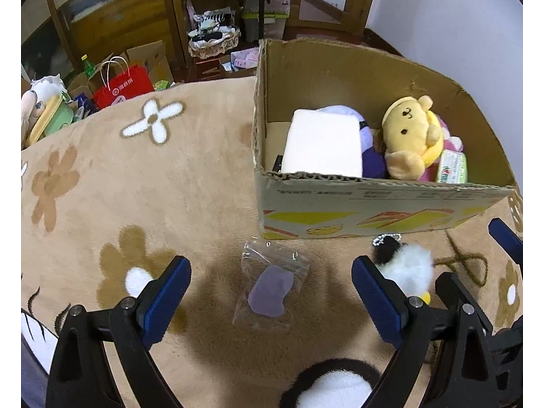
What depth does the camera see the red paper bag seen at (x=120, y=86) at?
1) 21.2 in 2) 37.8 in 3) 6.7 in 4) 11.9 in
1
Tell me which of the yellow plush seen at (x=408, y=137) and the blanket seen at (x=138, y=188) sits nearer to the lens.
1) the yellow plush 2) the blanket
1
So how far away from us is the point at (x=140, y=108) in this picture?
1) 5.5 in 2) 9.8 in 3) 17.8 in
2
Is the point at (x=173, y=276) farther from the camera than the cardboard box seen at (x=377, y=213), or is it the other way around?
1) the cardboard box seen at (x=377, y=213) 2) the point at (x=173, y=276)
1
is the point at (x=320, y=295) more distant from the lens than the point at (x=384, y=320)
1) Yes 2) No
1
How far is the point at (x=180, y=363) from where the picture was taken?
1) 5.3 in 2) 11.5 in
1
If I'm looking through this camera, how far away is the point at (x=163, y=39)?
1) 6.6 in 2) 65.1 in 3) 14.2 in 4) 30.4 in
4
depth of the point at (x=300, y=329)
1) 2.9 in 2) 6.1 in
2
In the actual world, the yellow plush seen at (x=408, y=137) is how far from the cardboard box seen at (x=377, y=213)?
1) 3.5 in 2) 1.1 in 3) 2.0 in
1
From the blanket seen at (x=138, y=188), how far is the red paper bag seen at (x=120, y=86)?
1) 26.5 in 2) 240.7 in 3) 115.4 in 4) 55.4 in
1
